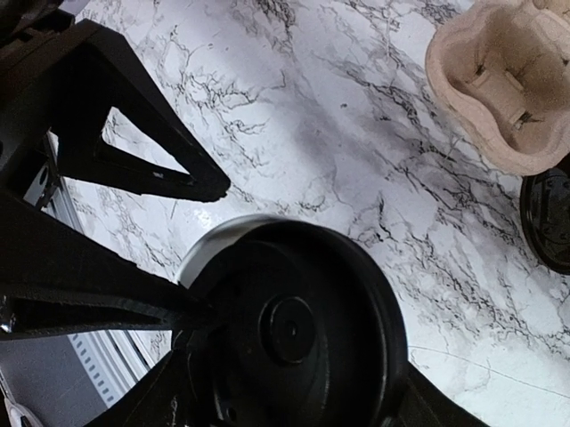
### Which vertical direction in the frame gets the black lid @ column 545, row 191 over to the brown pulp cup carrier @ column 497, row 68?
up

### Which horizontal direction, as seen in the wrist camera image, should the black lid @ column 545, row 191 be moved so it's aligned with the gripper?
left

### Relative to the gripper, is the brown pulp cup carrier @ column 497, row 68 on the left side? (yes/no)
no

